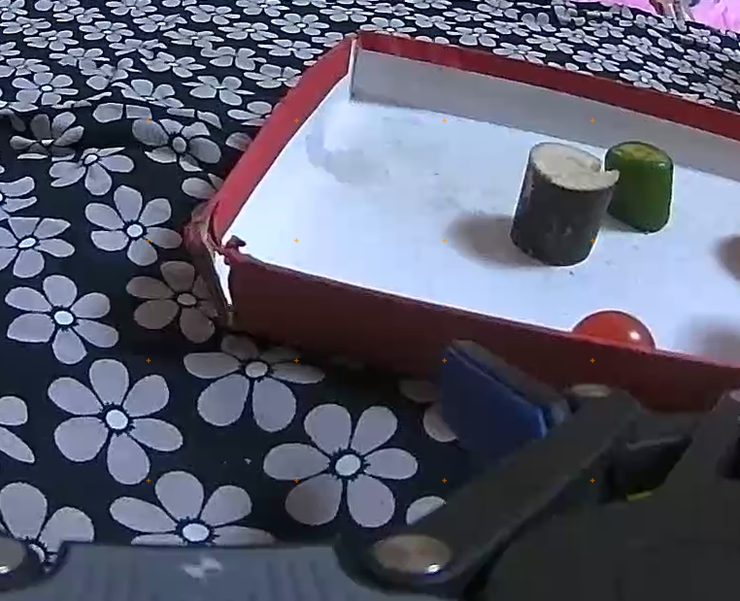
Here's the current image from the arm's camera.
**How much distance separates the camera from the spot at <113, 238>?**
Looks like 23.9 cm.

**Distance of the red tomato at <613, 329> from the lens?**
Around 20.4 cm.

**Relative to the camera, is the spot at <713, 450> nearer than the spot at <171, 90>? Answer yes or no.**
Yes

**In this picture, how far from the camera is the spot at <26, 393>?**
It's 17.7 cm away.

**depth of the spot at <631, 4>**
Estimated at 96.3 cm.

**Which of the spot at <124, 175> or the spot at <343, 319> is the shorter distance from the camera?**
It looks like the spot at <343, 319> is nearer.

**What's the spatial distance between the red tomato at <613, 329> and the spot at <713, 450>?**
About 12.7 cm apart.

